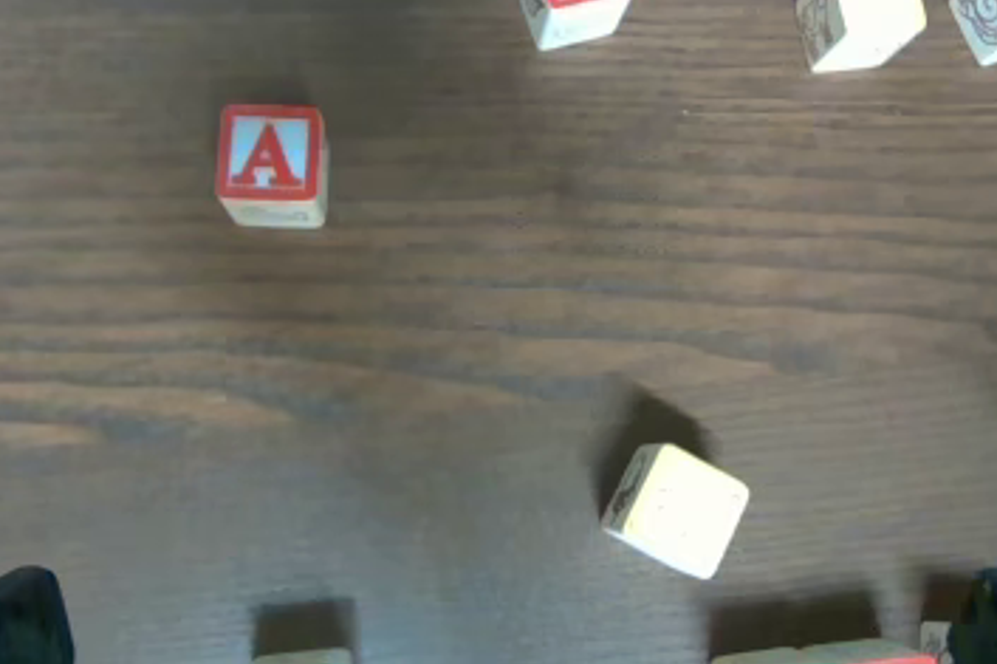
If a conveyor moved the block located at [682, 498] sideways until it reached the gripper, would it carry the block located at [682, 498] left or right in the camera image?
left

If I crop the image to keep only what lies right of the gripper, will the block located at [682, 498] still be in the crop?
yes

